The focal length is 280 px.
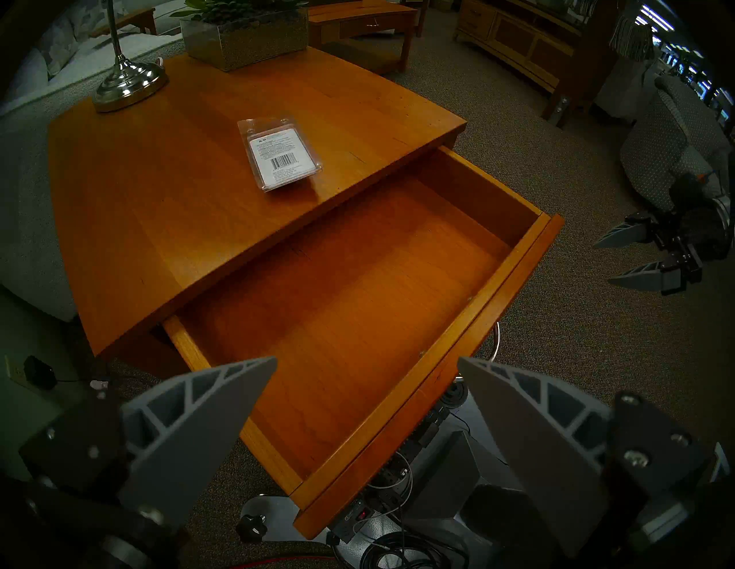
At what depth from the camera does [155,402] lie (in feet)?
0.208

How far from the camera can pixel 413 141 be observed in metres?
0.375

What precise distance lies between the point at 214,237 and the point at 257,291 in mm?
103

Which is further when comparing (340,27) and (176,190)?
(340,27)

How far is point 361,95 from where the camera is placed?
0.428 meters

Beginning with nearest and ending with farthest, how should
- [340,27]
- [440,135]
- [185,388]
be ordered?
[185,388] → [440,135] → [340,27]

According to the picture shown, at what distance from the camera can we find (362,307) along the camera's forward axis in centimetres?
35.2

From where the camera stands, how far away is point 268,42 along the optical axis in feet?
1.501

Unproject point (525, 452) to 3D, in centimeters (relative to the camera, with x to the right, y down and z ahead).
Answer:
(4.5, 4.7, 7.1)

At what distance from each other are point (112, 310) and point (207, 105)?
346mm

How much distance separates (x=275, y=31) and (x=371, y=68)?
159.6cm

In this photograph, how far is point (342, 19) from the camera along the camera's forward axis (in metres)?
1.216

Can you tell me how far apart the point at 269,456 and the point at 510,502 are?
438mm

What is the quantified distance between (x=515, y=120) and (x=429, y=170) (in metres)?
1.801

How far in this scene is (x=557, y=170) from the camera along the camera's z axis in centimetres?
147.4

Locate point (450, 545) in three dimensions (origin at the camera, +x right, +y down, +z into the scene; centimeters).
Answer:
(16.7, 51.7, 46.6)

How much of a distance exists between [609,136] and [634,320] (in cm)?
188.0

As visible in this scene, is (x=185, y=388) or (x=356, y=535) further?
(x=356, y=535)

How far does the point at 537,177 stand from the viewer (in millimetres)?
1409

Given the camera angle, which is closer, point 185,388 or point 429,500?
point 185,388

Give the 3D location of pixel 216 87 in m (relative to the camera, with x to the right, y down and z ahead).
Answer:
(-0.254, -0.336, 0.411)

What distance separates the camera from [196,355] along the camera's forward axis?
0.745 feet

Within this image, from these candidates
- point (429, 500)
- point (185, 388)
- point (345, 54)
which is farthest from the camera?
point (345, 54)
